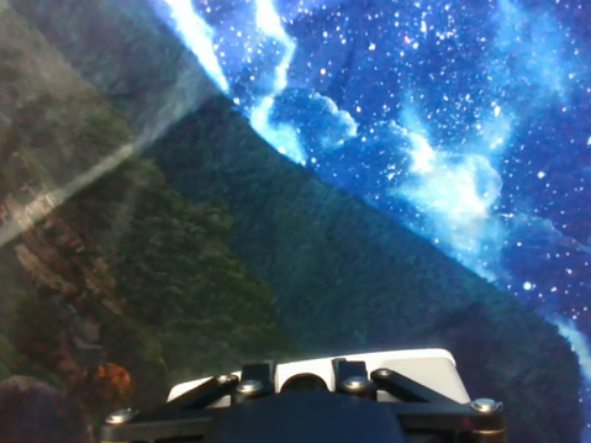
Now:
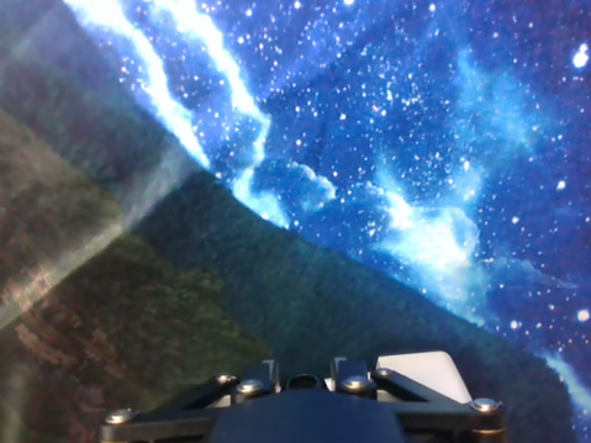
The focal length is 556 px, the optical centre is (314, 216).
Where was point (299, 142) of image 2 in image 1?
[323, 71]
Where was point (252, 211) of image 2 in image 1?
[268, 144]
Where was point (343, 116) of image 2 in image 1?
[373, 46]
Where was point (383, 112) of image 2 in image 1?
[415, 45]
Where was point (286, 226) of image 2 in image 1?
[303, 163]
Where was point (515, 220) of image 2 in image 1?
[540, 174]
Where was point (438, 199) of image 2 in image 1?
[463, 145]
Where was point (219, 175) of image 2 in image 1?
[237, 101]
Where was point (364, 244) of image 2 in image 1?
[381, 189]
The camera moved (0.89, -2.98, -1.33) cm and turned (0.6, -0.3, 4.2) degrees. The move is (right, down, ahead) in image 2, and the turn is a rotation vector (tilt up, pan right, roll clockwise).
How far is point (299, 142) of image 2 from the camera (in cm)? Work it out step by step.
In image 1: (323, 71)
Lens distortion: small
Without the rotation = (323, 71) rotated by (-0.6, 0.3, -4.2) degrees = (315, 77)
Parallax in y = 77 - 142 = -65 px
Pixels from centre = 77 - 216 = -139 px
Depth = (focal length × move down - pixels from centre × move ahead) / parallax = (556 × (-2.98) - (-139) × (-1.33)) / (-65) = (-1656.88 - 184.87) / (-65) = -1841.75 / (-65) = 28.3 cm
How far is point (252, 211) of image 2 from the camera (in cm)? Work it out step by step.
In image 1: (268, 144)
Lens distortion: small
Without the rotation = (268, 144) rotated by (-0.6, 0.3, -4.2) degrees = (266, 153)
Parallax in y = 153 - 211 = -58 px
Pixels from centre = 153 - 216 = -63 px
Depth = (focal length × move down - pixels from centre × move ahead) / parallax = (556 × (-2.98) - (-63) × (-1.33)) / (-58) = (-1656.88 - 83.79) / (-58) = -1740.67 / (-58) = 30.0 cm
